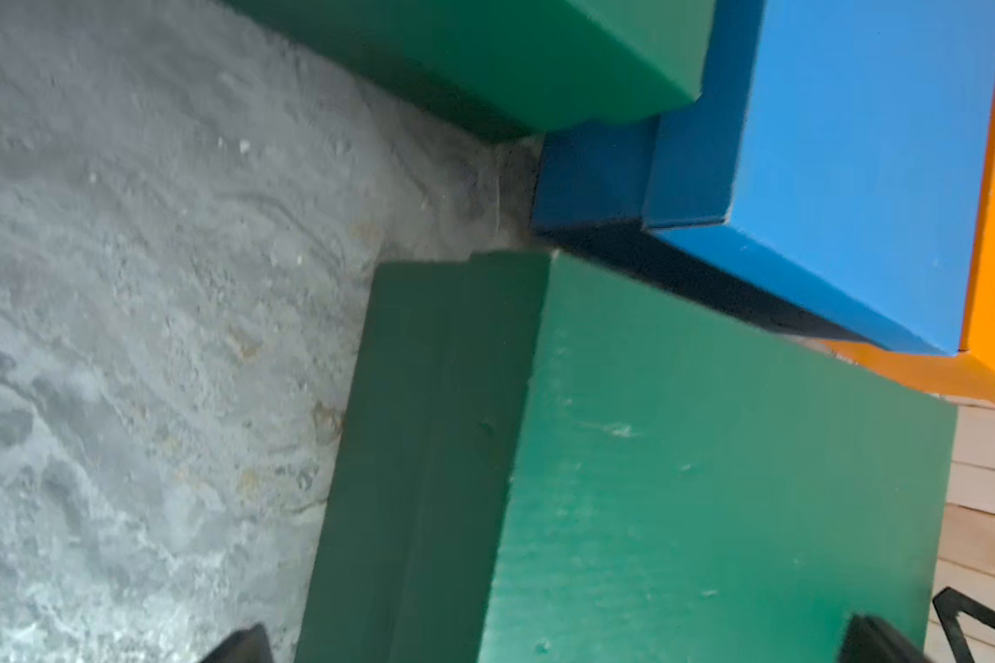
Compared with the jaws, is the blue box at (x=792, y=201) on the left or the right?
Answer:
right
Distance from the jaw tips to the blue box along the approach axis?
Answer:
approx. 156 millimeters
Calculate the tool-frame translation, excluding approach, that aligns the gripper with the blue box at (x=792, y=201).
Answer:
right 89 millimeters, up 22 millimeters
